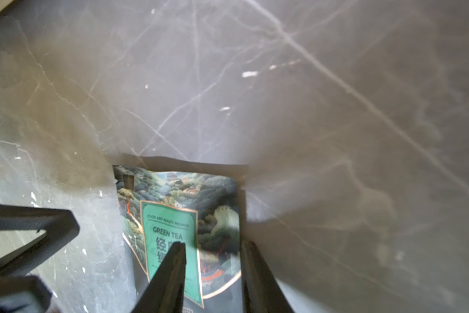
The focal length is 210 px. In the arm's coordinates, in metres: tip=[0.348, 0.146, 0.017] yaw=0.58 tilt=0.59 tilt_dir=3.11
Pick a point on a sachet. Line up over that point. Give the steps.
Sachet: pixel (174, 221)
Spot straight below the gripper: (220, 240)
Error right in the picture ≈ -0.029 m
Error up in the picture ≈ 0.001 m
Picture right, in the arm's axes = (cos(yaw), sin(yaw)) = (cos(0.58), sin(0.58)) = (0.836, 0.548)
Picture up, in the arm's axes = (-sin(yaw), cos(yaw)) = (-0.548, 0.836)
Move = error right * picture right + error up * picture up = -0.029 * (0.836, 0.548) + 0.001 * (-0.548, 0.836) = (-0.025, -0.015) m
Target = tip + move = (0.348, 0.146) + (-0.025, -0.015) = (0.323, 0.131) m
Distance to move = sqrt((-0.025)^2 + (-0.015)^2) = 0.029 m
Lined up to begin with (within 0.02 m)? 0.029 >= 0.02, so no
